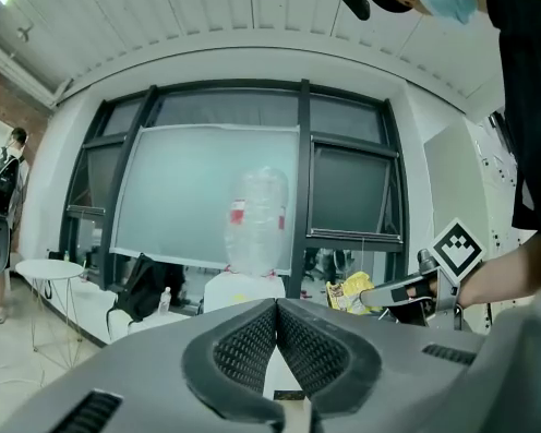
Give a pixel on a yellow packet, and its distance along the optical axis in feet.
(x=350, y=291), 0.9 feet
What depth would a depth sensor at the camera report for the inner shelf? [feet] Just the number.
Not in frame
Distance between the spot at (x=350, y=127) and the spot at (x=136, y=312) please
[feet] Just the number.
8.4
